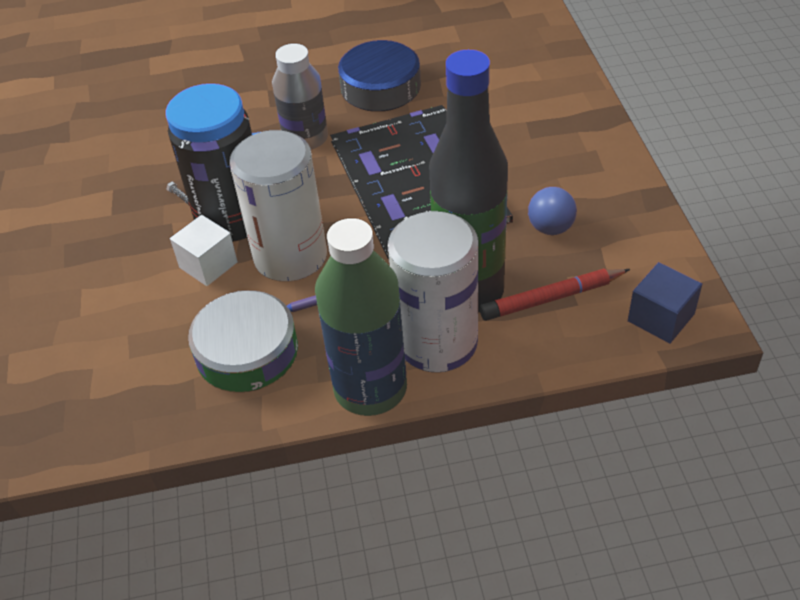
Comparing the spot at x=678, y=424 with the jar at x=209, y=151, the object at greater depth is the spot at x=678, y=424.
The range from the camera to the ball at x=552, y=211 is 33.6 in.
Of the pair the can at x=379, y=75 and the bottle at x=473, y=168, the one farther out is the can.
The spot at x=640, y=517 is at a depth of 60.2 in.
The 3D distance between the spot at x=262, y=123 and the can at x=379, y=75 comes to 5.1 in.
Depth-wise, of the spot at x=554, y=191 and the spot at x=262, y=123, the nearer is the spot at x=554, y=191.
From the look of it, the spot at x=237, y=155 is 31.2 in from the camera.
Between the bottle at x=473, y=168 and the spot at x=678, y=424, the distance is 41.5 in.
